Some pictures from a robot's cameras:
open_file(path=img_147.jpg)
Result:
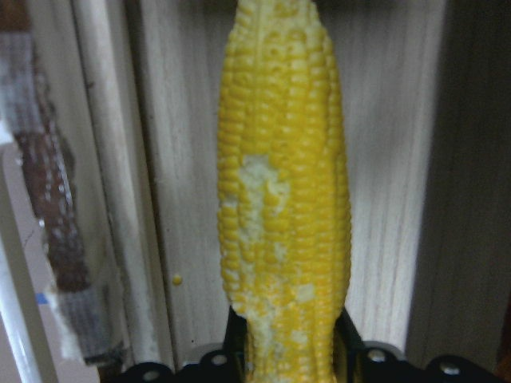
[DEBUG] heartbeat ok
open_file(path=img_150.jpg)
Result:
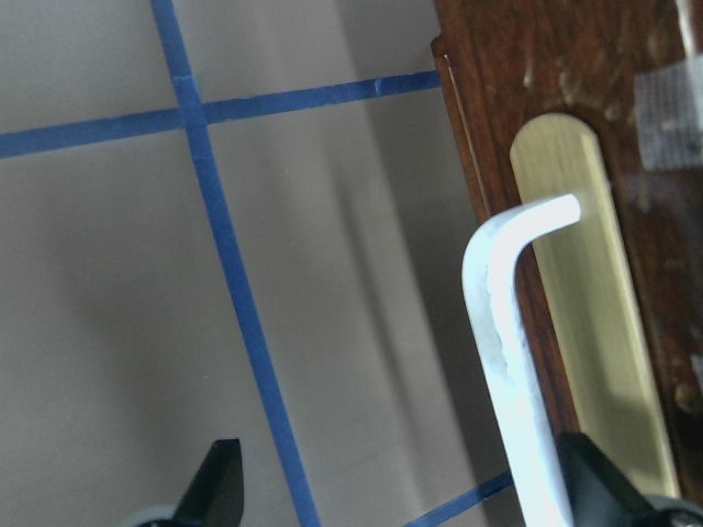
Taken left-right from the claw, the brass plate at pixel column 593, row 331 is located 6 cm to the right.
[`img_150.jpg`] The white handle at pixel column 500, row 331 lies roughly 5 cm from the fingertips.
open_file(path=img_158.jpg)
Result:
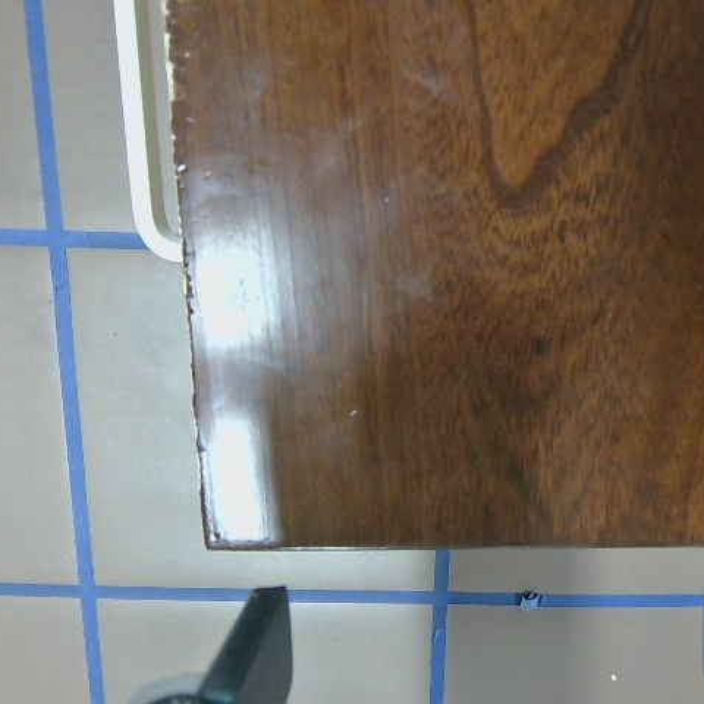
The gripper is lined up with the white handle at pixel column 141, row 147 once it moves 13 cm to the left and 12 cm up.
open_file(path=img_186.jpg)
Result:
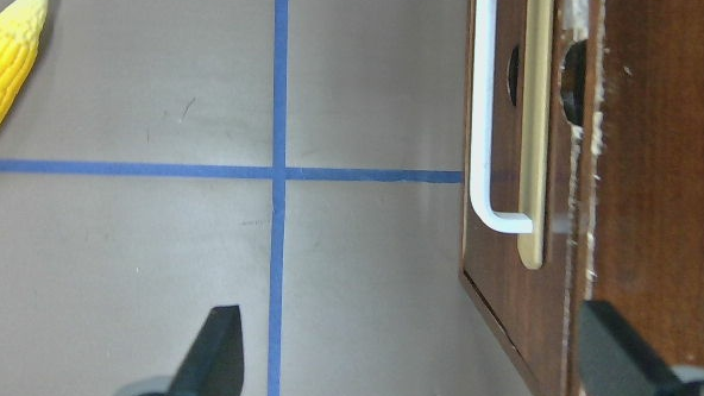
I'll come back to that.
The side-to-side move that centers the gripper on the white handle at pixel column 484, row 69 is 5 cm to the right.
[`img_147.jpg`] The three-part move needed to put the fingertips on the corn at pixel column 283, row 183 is 0 cm to the left, 7 cm up and 4 cm back.
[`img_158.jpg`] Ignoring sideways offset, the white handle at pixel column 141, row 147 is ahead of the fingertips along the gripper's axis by 11 cm.
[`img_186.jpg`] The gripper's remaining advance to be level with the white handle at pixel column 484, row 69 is 15 cm.
